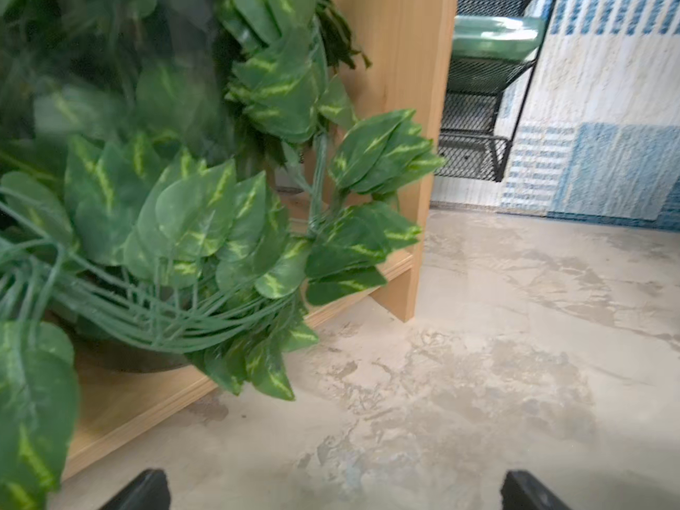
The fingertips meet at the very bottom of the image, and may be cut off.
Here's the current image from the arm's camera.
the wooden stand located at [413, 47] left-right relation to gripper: Right
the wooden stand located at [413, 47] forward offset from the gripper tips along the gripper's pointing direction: 7.3 inches
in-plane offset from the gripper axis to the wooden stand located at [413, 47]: 1.8 inches to the right and 4.5 inches up
